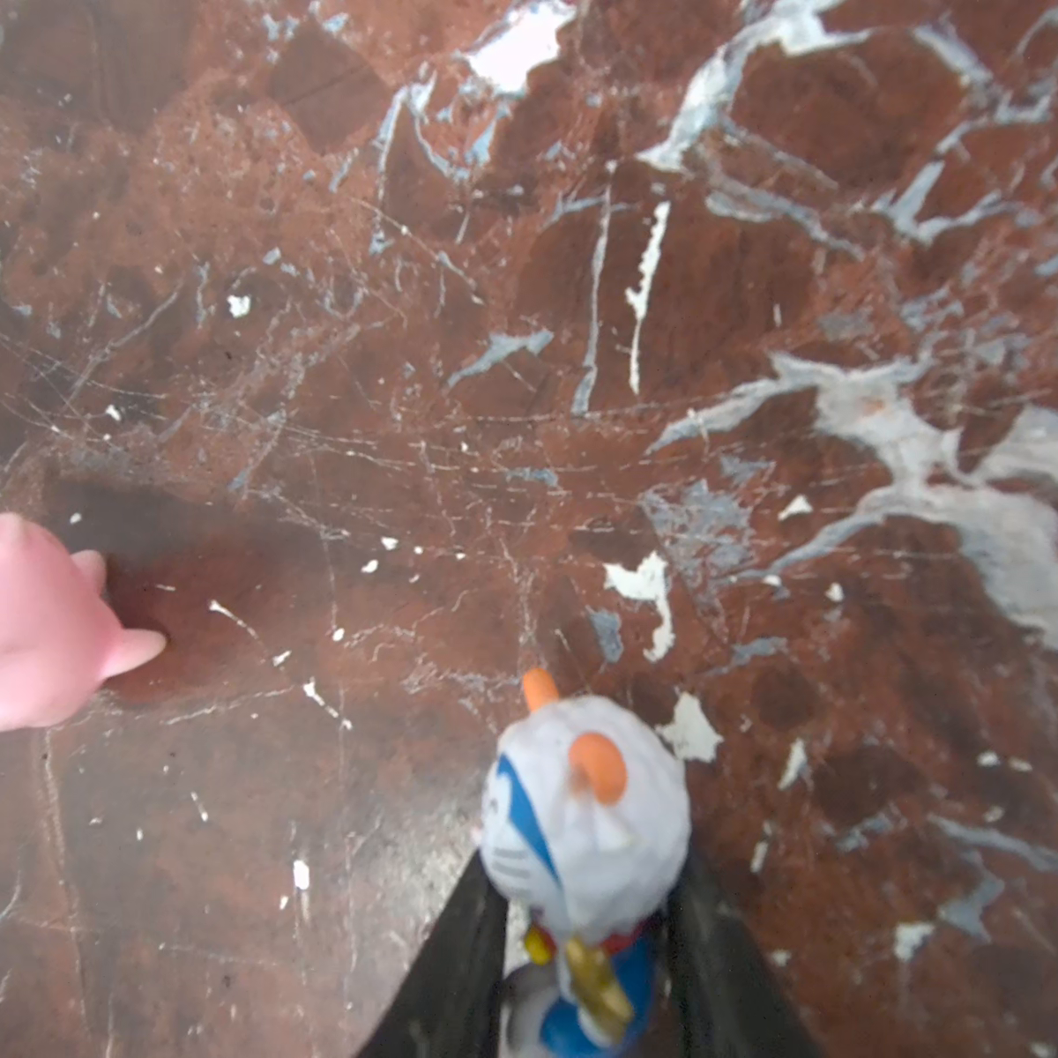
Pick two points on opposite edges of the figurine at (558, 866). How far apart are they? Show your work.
Physical size ~ 2.6 cm
Edge pixels: (481, 859), (677, 878)
Size in pixels = sqrt((677 - 481)**2 + (878 - 859)**2) = 197 px
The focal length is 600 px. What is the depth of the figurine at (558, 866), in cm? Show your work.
Depth = focal length * physical size / size in pixels = 600 * 2.6 / 197 = 7.9 cm
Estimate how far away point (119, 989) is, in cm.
13.1
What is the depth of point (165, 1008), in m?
0.127
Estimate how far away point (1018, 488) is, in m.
0.087
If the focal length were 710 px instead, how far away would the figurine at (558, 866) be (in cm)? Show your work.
Depth = focal length * physical size / size in pixels = 710 * 2.6 / 197 = 9.4 cm
